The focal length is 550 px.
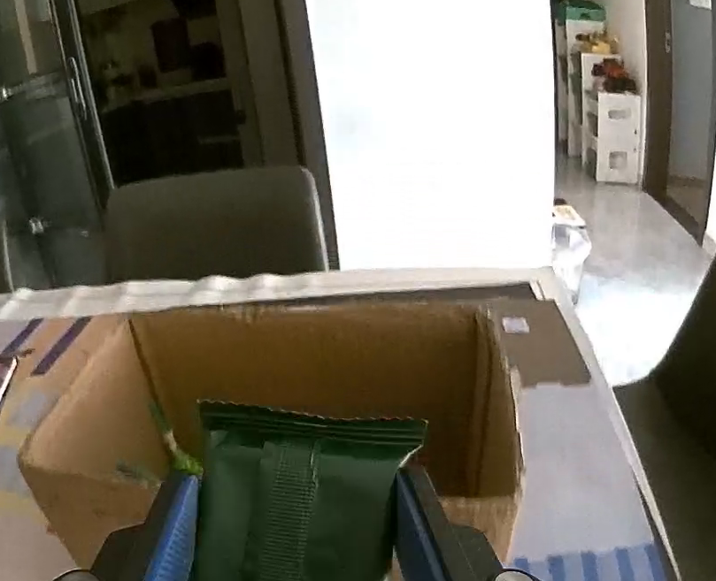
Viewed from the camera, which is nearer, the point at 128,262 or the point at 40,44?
the point at 128,262

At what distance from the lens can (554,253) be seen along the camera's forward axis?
1865mm

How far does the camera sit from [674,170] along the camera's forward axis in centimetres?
306.8

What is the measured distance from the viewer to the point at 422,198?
1433 millimetres

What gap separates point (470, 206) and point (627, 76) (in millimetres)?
2489

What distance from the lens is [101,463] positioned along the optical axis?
288mm

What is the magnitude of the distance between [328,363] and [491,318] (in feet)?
0.341

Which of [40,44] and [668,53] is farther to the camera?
[668,53]

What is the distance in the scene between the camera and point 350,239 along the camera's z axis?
1499 millimetres

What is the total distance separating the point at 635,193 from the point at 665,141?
41.1cm

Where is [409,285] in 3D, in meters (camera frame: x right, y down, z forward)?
(0.063, -0.007, 0.668)

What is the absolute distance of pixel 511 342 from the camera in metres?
0.540

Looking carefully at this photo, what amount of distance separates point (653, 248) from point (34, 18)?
2.751m

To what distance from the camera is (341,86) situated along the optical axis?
4.289 feet

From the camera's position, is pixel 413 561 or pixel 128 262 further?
pixel 128 262

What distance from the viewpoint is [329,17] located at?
48.21 inches

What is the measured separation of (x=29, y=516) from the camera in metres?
0.360

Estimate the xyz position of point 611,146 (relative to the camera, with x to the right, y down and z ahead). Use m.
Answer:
(1.638, -0.940, 3.167)

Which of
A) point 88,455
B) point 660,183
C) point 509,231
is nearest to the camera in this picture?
point 88,455

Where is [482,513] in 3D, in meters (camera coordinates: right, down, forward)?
(0.048, 0.081, 0.186)

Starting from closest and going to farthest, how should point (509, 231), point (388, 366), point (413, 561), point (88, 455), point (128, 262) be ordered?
point (413, 561)
point (88, 455)
point (388, 366)
point (128, 262)
point (509, 231)

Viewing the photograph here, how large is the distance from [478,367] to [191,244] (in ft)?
2.012

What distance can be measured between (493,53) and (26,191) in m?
1.591
